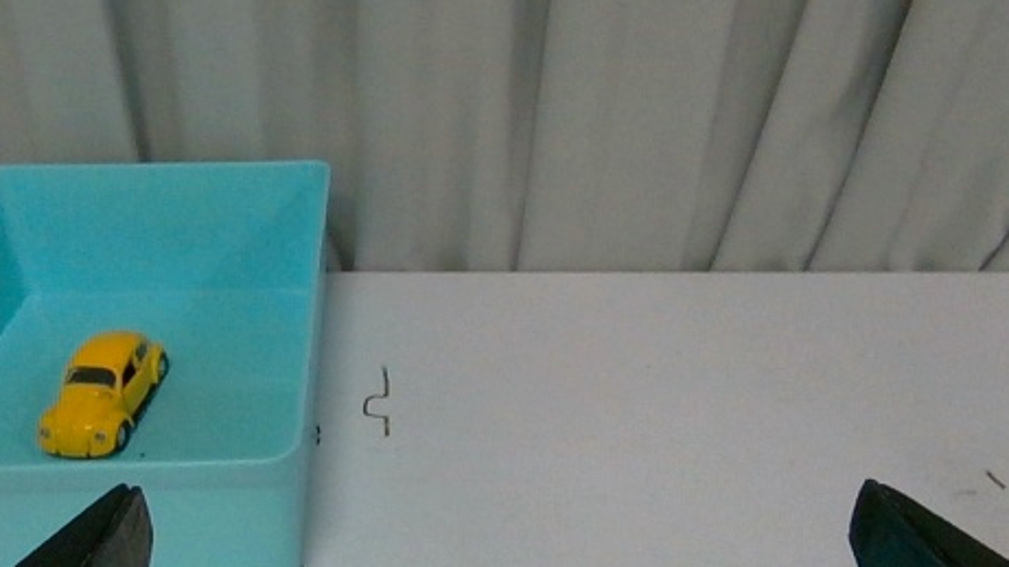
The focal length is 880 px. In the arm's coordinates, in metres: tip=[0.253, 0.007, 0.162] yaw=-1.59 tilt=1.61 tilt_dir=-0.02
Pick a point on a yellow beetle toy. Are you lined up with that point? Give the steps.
Yellow beetle toy: pixel (103, 390)
Where the gripper would land if lowered straight down: below the picture
Offset right in the picture ~ -0.169 m
Offset up in the picture ~ 0.320 m
Picture right, in the arm's axes = (cos(yaw), sin(yaw)) = (cos(-1.59), sin(-1.59)) = (-0.019, -1.000)
Picture up, in the arm's axes = (-sin(yaw), cos(yaw)) = (1.000, -0.019)
Move = offset right * picture right + offset up * picture up = -0.169 * (-0.019, -1.000) + 0.320 * (1.000, -0.019) = (0.323, 0.163) m
New position = tip + move = (0.253, 0.007) + (0.323, 0.163) = (0.576, 0.170) m
Length of the move = sqrt(0.323**2 + 0.163**2) = 0.362 m
Lined up (within 0.02 m)? 0.362 >= 0.02, so no
